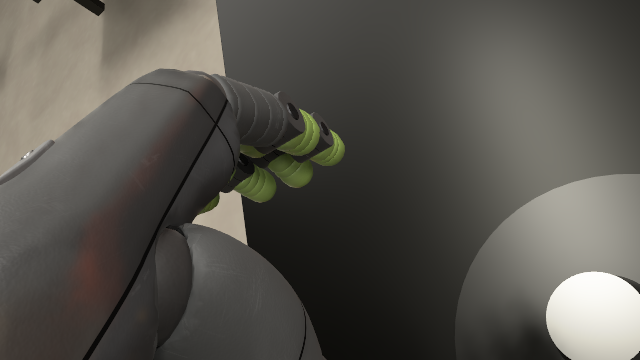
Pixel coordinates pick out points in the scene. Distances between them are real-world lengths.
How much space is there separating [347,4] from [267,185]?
1.218 feet

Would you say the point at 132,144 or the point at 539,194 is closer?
the point at 132,144

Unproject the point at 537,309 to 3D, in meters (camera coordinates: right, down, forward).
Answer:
(0.113, 0.068, 0.289)

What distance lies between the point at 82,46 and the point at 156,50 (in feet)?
2.839

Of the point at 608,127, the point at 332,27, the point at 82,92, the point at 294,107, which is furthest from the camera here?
the point at 82,92

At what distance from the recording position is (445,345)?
0.363 m

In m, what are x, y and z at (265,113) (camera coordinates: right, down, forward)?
(-0.016, -0.020, 0.164)

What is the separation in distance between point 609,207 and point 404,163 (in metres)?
0.174

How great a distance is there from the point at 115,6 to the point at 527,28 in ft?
10.406

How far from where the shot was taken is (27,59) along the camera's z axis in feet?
12.356

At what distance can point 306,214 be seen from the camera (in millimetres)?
481

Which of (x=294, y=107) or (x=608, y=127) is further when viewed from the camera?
(x=608, y=127)

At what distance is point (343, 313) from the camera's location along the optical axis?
420 millimetres

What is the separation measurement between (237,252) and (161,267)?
0.015 metres

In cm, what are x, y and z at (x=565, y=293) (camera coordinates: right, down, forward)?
(10.8, 5.0, 24.5)

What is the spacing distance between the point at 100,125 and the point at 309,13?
0.505 m

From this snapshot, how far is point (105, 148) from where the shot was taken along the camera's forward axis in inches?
3.98

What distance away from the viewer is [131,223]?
9.1cm

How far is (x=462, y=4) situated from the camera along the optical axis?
46.1cm

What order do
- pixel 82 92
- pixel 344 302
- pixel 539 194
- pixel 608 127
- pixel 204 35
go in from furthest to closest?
1. pixel 82 92
2. pixel 204 35
3. pixel 344 302
4. pixel 608 127
5. pixel 539 194

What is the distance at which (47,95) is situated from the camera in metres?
3.298

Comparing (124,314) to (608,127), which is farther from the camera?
(608,127)

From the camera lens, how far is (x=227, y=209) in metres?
1.894
